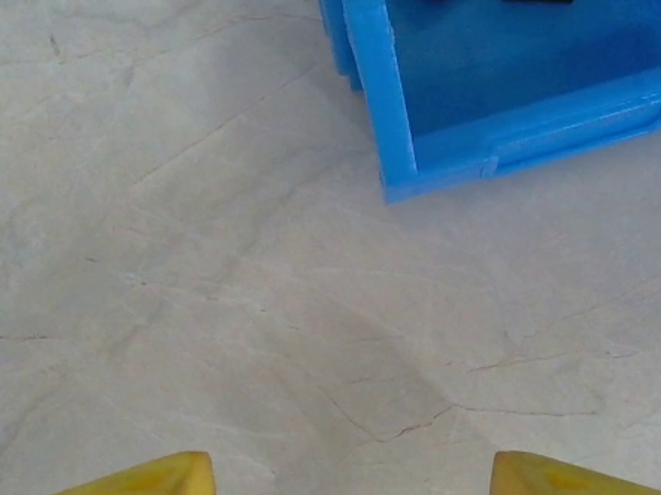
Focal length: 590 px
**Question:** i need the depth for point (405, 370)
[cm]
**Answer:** 25.0

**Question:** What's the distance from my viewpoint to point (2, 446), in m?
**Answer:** 0.262

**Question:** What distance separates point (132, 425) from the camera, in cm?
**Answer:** 25.8

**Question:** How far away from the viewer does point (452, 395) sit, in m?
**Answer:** 0.247

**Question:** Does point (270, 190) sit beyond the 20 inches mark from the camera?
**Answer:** no

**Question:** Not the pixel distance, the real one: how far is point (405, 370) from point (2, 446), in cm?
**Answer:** 18.3

